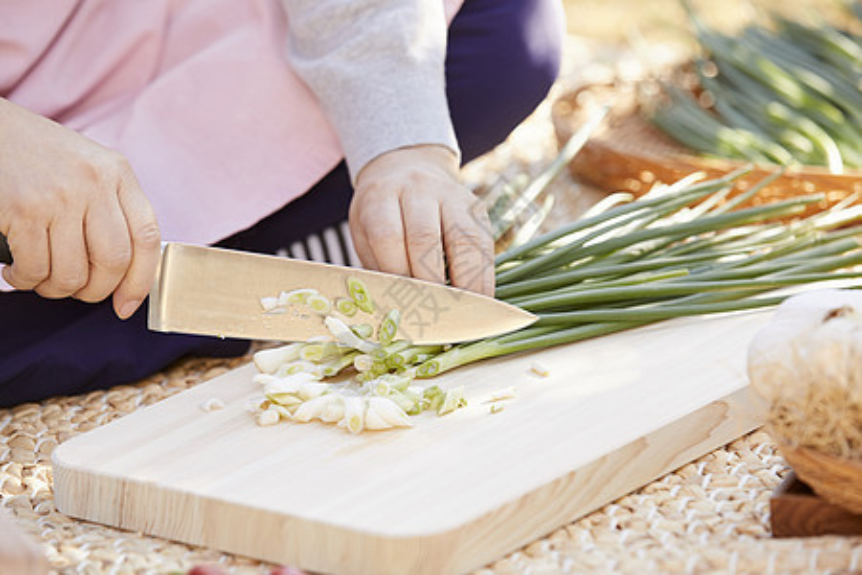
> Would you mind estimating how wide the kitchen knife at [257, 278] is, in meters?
Around 0.039 m across.
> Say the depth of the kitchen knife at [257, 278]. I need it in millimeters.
That's 943 mm.
